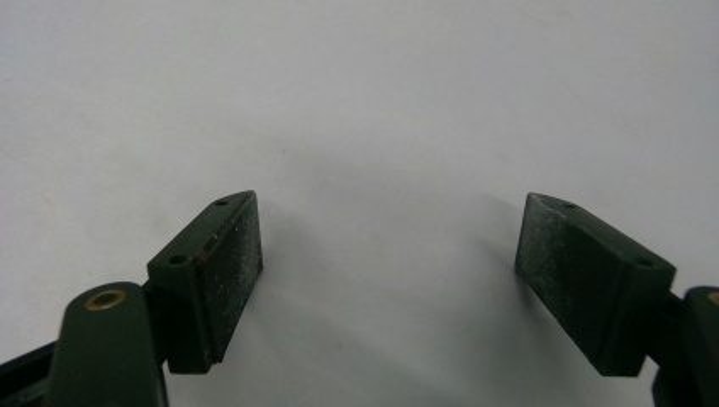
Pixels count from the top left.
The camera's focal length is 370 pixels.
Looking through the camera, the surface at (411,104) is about 166 millimeters away.
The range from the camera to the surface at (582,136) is 166 millimeters.
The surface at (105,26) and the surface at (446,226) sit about 181 millimeters from each other.
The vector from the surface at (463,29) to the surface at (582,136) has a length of 77 millimeters.
